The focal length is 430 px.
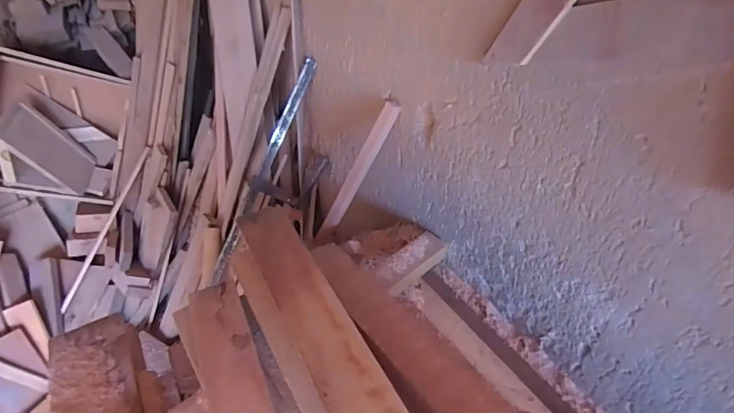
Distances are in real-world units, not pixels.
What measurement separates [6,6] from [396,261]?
5.759 feet

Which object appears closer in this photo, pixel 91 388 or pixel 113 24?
pixel 91 388

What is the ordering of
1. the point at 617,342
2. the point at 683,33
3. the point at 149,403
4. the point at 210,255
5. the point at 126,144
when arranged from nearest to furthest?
the point at 683,33 < the point at 617,342 < the point at 149,403 < the point at 210,255 < the point at 126,144

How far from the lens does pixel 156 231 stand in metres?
1.51

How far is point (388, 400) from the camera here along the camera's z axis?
49.0 centimetres

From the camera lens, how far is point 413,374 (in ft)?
1.86

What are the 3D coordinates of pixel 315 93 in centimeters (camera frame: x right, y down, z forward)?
(-14.2, -31.3, 118.1)

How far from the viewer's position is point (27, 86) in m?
1.48

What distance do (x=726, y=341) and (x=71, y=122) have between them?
1913mm

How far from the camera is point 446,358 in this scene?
0.58 meters

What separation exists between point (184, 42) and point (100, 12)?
58.1cm

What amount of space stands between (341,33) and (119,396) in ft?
2.69

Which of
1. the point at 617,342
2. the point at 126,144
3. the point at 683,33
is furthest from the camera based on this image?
the point at 126,144

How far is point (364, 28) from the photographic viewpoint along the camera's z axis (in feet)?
2.94

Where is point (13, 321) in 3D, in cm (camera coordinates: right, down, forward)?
(-109.6, 35.7, 131.3)

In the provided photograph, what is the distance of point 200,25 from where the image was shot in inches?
57.50

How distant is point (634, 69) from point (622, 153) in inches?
3.78

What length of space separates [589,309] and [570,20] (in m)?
0.39

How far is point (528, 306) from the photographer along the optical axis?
719 millimetres

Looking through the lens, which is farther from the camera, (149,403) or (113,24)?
(113,24)

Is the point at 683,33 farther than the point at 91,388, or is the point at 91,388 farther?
the point at 91,388

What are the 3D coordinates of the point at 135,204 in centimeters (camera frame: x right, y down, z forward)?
(-87.6, -0.8, 160.5)

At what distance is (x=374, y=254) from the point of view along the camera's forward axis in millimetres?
953
